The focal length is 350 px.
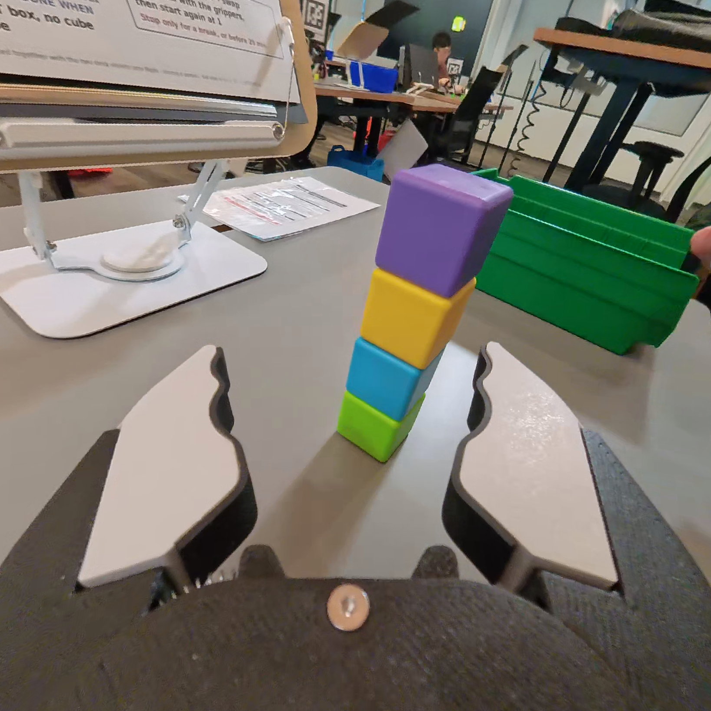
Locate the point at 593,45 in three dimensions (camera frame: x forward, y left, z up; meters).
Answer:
(1.259, -0.827, 1.068)

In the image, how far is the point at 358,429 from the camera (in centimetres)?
22.6

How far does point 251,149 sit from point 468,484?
1.081ft

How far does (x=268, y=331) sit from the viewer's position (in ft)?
1.057

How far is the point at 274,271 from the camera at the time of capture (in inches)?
16.17

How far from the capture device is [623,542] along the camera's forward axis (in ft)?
0.199

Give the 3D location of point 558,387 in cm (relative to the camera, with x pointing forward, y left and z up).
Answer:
(32.9, -19.1, -3.1)

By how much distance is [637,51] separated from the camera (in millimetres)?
1195

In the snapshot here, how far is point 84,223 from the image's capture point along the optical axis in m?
0.419

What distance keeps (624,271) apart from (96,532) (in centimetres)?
43.4

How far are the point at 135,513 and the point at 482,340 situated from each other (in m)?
0.353

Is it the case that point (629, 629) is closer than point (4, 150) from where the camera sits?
Yes

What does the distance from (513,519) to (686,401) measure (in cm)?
41.0

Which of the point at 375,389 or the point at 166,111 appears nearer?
the point at 375,389

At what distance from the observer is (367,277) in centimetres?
43.7

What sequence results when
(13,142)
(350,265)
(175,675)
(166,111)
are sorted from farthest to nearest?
(350,265)
(166,111)
(13,142)
(175,675)

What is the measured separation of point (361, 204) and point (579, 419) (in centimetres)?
50.8

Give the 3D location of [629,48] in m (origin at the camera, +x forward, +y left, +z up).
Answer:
(1.199, -0.904, 1.009)

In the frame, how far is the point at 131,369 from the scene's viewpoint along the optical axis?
261 mm

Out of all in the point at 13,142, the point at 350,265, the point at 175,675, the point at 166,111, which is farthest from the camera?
the point at 350,265

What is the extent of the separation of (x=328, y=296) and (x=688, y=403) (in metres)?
0.375

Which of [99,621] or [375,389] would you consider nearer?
[99,621]

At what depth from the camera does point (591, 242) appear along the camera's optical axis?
35.0cm
